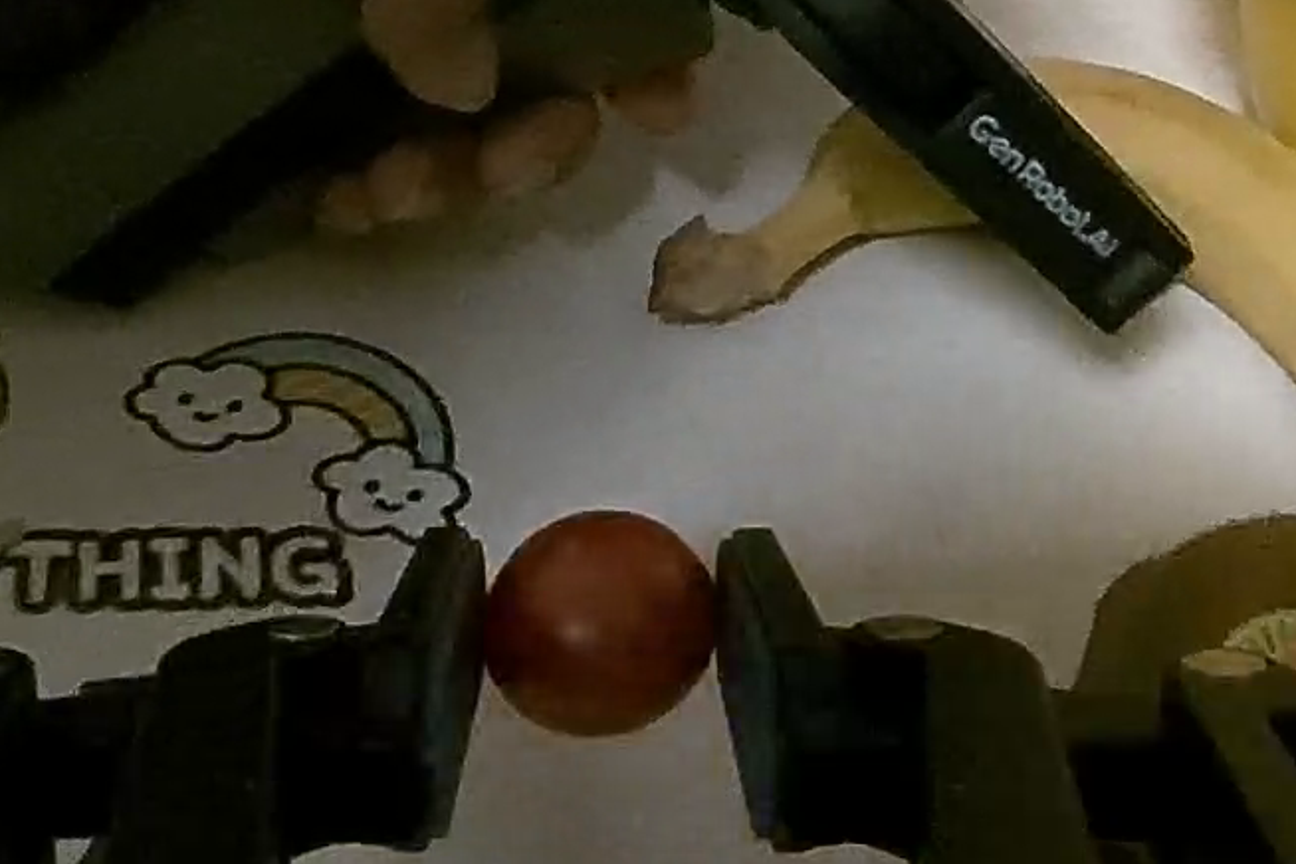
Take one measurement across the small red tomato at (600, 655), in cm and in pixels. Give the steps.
Real span ≈ 2.0 cm
Opposite edges: (600, 512), (600, 736)
Span in the image = 736 − 512 = 224 px
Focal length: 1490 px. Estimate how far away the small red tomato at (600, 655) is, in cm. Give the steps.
Distance = focal length × real span / span in the image = 1490 × 2.0 / 224 = 13.3 cm
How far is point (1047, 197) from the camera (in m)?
0.215
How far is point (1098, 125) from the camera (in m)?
0.287
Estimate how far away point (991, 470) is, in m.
0.251
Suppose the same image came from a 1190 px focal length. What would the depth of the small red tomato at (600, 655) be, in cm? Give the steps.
Distance = focal length × real span / span in the image = 1190 × 2.0 / 224 = 10.6 cm
